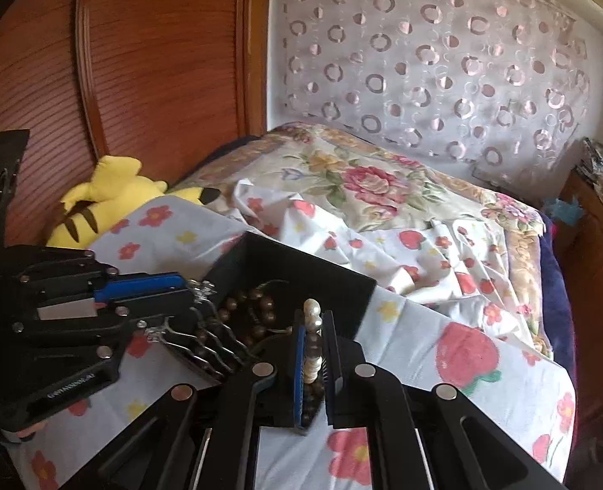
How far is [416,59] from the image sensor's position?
1.285 m

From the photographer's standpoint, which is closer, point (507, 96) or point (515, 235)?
point (515, 235)

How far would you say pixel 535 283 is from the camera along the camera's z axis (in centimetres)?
58.7

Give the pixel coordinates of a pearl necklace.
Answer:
[312,341]

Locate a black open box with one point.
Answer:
[314, 274]

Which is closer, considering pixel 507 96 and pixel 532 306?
pixel 532 306

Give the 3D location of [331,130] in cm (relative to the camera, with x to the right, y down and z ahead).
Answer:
(14.8, -57.8, 122.3)

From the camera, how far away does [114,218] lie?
20.70 inches

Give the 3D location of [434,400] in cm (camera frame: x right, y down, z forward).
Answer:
(3.9, 4.6, 5.9)

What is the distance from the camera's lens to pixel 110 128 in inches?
23.21

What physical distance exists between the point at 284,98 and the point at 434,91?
119.1 centimetres

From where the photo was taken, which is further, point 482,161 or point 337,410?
point 482,161

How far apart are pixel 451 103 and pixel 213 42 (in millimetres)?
1487

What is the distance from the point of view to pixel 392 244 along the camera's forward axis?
0.697 meters

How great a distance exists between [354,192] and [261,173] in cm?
33.3

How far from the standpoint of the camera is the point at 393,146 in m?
1.785

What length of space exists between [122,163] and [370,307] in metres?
0.619

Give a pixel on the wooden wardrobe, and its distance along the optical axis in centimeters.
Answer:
(124, 75), 53.8 centimeters

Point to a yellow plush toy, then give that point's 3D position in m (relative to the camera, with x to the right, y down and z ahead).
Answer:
[103, 197], at (-0.504, -0.123, 0.512)

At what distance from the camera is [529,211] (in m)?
0.832

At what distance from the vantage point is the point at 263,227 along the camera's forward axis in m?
0.695
